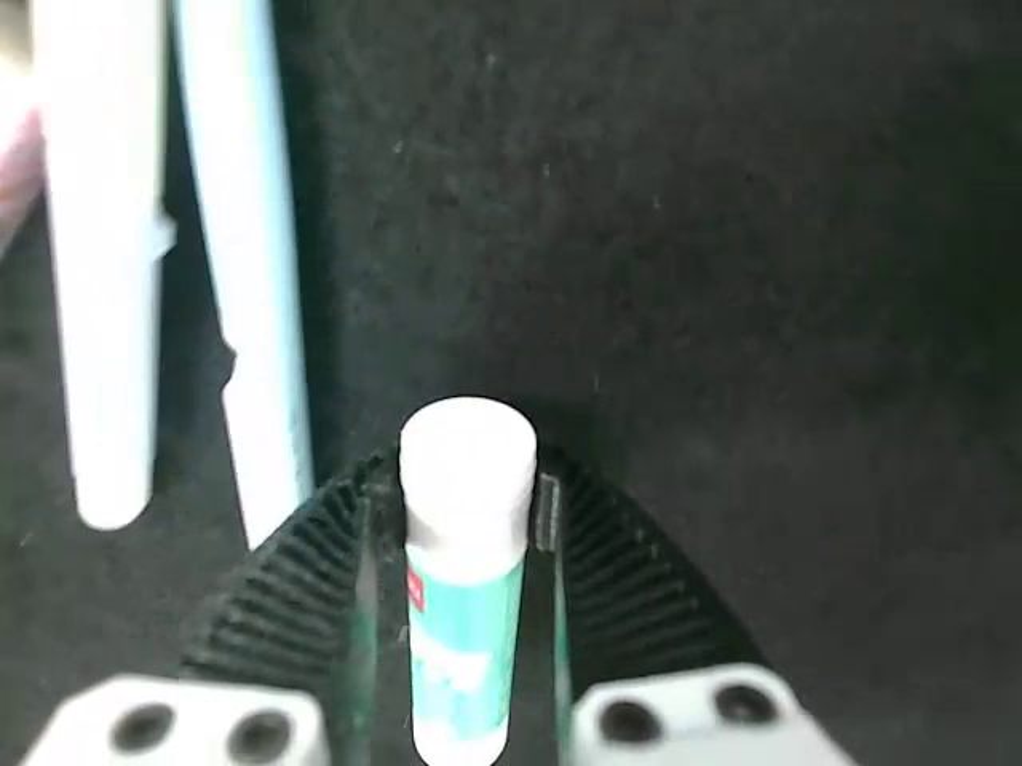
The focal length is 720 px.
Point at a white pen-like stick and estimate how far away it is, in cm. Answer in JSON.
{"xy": [225, 35], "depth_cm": 9.5}
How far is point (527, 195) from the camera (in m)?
0.104
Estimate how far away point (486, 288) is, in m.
0.112
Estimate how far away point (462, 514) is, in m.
0.113
